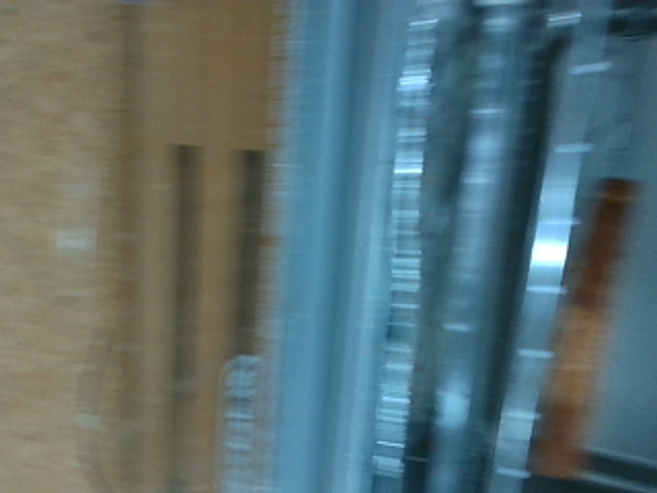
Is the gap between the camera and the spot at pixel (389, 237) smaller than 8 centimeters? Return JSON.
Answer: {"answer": false}
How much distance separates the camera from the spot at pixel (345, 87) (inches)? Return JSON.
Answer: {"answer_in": 6.7}
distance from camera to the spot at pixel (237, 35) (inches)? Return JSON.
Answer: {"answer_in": 7.0}
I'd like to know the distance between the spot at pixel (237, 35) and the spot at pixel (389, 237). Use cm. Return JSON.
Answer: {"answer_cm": 7.1}
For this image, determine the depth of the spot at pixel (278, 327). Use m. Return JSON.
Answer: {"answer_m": 0.187}
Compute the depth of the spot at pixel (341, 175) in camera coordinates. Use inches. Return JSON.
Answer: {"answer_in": 6.9}
